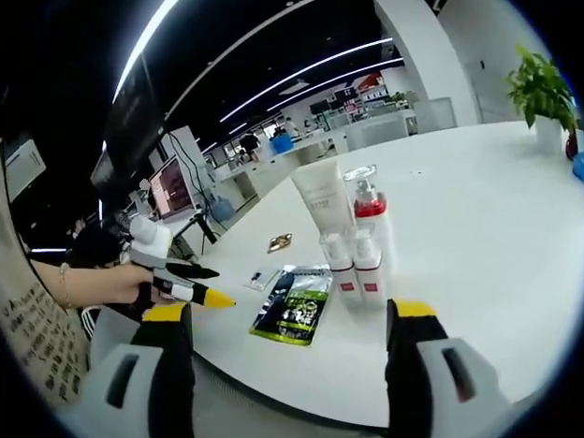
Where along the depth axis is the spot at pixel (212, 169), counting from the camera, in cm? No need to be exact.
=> 367 centimeters
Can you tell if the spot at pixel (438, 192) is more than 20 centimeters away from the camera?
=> yes
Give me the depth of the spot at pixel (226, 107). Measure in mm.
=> 4249 millimeters
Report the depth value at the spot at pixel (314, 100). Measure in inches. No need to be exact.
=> 189 inches
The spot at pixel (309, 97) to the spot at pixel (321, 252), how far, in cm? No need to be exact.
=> 565 centimeters
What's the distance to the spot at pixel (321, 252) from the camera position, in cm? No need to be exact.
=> 39 centimeters
